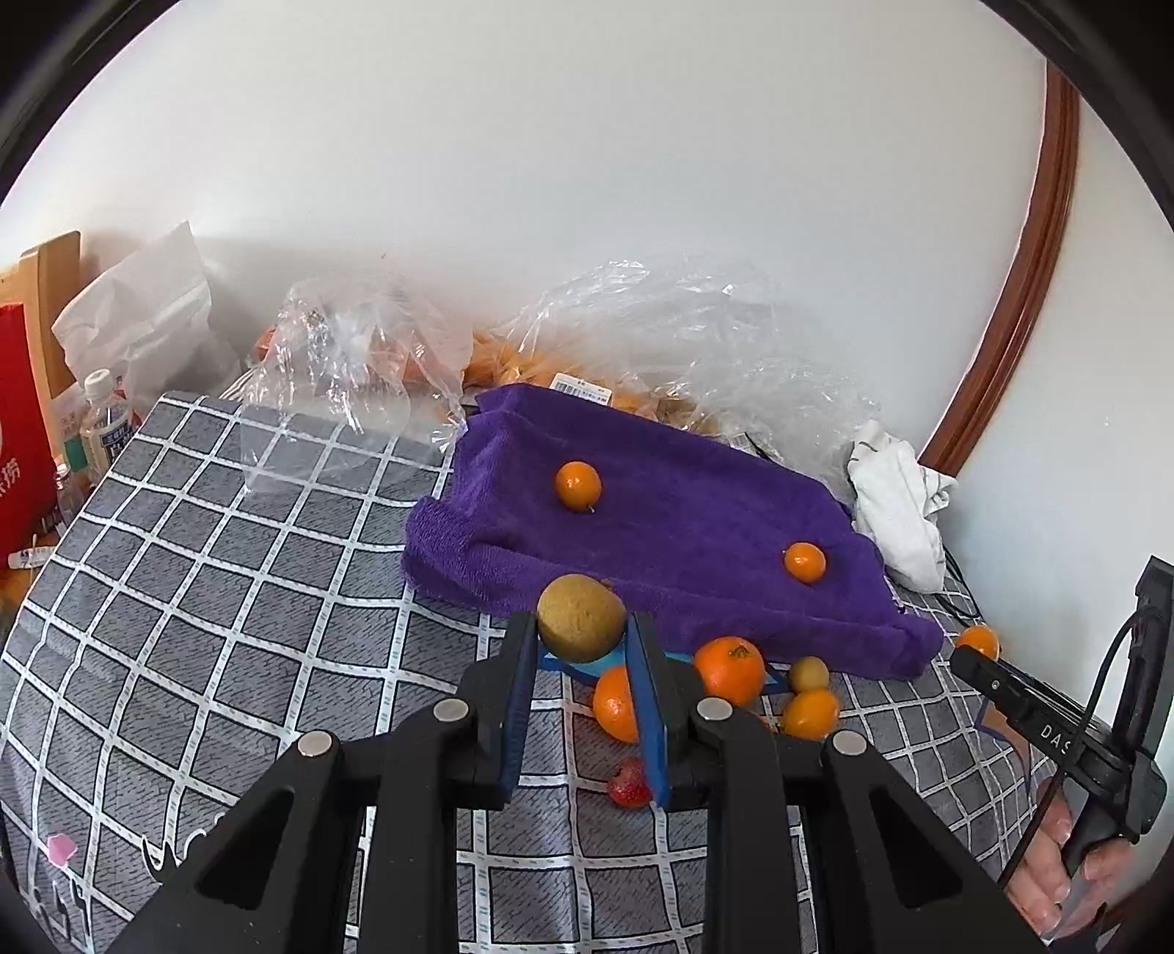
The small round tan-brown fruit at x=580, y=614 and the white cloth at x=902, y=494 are 46 cm apart.
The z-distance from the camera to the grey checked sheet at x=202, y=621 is 16 cm.
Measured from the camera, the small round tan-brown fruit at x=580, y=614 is 12 cm away.
